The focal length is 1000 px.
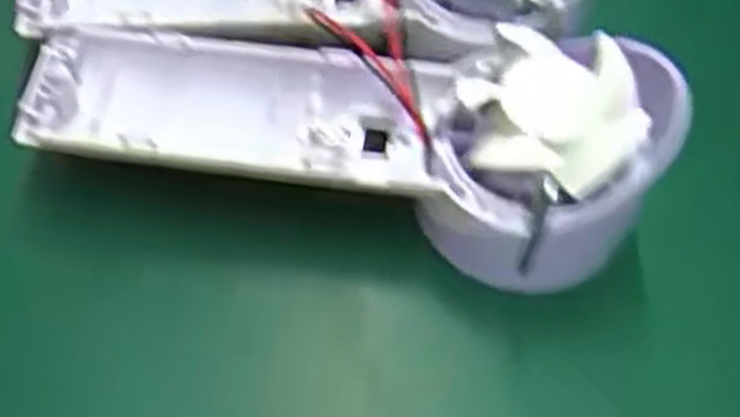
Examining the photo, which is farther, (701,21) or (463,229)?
(701,21)

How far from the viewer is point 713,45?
0.594m

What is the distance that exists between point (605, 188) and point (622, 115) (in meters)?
0.019

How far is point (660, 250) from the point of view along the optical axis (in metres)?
0.755

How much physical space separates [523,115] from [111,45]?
0.122 m

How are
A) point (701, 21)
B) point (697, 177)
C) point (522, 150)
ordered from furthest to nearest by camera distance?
point (697, 177) > point (701, 21) > point (522, 150)

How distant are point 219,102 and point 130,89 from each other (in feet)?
0.088

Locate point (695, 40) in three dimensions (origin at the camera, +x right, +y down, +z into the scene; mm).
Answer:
(184, -95, 586)

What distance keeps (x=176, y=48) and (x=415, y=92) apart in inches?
2.79

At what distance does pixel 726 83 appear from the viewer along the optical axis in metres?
0.621

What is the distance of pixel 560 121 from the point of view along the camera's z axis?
26.0 cm

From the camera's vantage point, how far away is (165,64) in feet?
0.966

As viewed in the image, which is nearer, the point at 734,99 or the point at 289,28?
the point at 289,28

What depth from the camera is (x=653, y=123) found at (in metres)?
0.259

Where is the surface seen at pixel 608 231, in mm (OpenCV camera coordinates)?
(63, 6, 268)

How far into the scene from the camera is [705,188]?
2.306 feet

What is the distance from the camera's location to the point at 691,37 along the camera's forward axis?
0.583 m

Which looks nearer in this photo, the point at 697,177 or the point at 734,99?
the point at 734,99

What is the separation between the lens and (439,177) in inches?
10.77

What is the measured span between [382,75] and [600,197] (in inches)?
2.87

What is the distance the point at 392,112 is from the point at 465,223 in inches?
1.62

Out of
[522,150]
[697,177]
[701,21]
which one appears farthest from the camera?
[697,177]

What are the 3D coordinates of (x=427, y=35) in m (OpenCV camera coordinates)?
(0.017, -0.051, 0.301)
